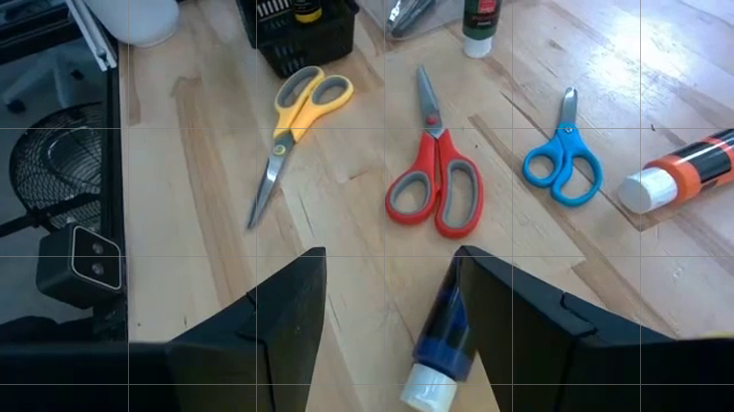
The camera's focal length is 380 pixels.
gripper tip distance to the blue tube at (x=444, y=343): 12.1cm.
